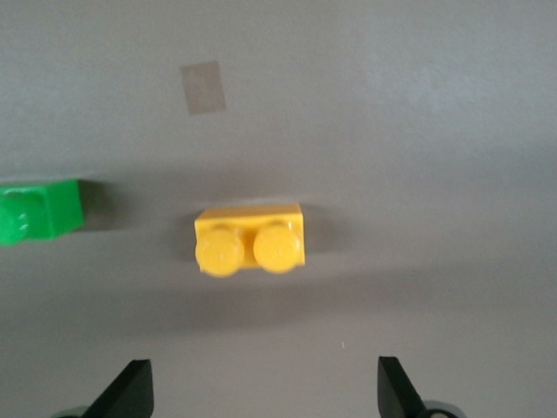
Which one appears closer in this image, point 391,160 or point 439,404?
point 391,160

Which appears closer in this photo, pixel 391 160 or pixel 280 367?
pixel 391 160

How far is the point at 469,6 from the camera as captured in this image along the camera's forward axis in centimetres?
23.4

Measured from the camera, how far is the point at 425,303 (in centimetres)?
27.0

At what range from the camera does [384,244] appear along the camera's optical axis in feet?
0.857

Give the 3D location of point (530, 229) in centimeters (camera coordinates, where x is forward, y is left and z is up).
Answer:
(26.2, -17.8, -1.4)

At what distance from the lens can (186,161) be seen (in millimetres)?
248

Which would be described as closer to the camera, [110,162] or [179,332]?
[110,162]

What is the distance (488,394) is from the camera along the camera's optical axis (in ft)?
0.936

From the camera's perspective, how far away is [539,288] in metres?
0.270

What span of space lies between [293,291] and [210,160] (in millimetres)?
106

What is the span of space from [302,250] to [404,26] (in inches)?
5.99

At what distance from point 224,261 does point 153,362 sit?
0.121 metres

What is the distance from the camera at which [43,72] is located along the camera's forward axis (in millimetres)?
236

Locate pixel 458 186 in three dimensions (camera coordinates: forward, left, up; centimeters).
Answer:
(25.5, -12.2, 1.5)

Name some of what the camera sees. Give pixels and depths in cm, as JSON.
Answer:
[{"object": "green brick", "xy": [25, 212], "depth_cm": 20.2}, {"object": "yellow block", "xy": [249, 241], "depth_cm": 21.8}]

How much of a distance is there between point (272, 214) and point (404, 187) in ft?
0.308

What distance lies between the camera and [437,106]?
24.5 centimetres
